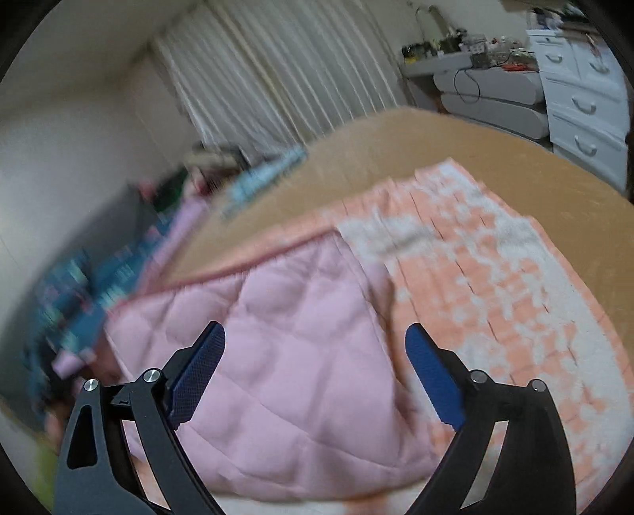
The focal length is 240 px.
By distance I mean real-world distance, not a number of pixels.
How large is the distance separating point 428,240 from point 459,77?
167.7 cm

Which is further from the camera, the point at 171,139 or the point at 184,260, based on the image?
the point at 171,139

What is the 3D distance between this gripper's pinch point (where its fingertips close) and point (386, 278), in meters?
0.217

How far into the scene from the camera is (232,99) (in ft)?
6.788

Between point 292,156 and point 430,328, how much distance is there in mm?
1115

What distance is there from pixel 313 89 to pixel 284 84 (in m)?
0.308

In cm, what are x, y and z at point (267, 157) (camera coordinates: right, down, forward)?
(-52.3, -111.5, 244.8)

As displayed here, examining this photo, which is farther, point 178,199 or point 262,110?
point 262,110

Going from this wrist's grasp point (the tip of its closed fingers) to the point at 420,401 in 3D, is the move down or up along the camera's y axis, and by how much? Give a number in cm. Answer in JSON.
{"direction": "down", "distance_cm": 10.2}

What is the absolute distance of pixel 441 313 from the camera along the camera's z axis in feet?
0.841

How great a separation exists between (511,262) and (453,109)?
1880 mm

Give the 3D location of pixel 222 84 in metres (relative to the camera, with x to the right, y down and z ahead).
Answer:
(-0.986, -1.867, 1.943)

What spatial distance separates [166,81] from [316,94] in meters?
1.837

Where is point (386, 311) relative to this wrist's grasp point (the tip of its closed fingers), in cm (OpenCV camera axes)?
(9.0, 3.0, 16.8)

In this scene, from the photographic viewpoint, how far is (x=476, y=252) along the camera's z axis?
0.284m

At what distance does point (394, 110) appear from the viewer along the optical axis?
1.187 metres

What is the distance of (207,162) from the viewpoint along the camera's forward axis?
202.0 cm

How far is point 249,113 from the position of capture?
7.172 ft

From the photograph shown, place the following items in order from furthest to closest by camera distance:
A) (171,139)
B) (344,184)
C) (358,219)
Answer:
(171,139)
(344,184)
(358,219)

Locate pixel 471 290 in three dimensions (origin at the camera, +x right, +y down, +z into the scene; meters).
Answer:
(0.192, 0.037, 0.254)

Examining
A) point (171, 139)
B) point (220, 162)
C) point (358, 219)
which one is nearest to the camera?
point (358, 219)

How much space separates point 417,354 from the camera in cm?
10.0

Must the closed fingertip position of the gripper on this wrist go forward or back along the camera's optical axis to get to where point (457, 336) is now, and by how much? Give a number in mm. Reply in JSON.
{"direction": "forward", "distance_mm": 95}

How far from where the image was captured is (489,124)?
42.54 inches

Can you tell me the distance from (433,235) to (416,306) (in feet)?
0.408

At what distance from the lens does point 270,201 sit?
2.987ft

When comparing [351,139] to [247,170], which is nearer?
[351,139]
